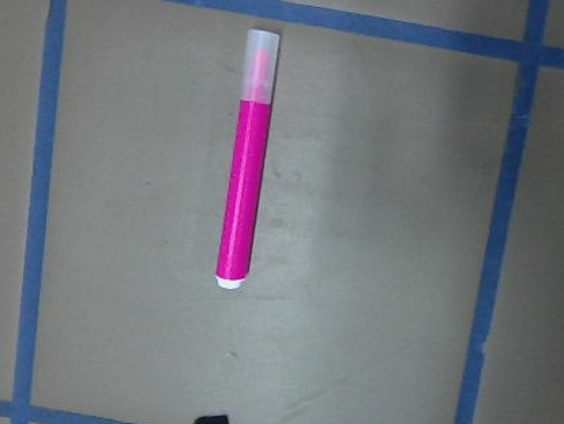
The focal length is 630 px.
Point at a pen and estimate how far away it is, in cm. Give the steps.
Location: (245, 177)
Edges: (230, 287), (265, 31)
Apparent size = √((265 - 230)² + (287 - 31)²) = 258 px
Physical size ≈ 13.5 cm
Depth = focal length × physical size / apparent size = 630 × 13.5 / 258 = 33.0 cm
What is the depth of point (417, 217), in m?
0.334
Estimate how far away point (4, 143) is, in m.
0.331
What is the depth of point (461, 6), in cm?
31.9
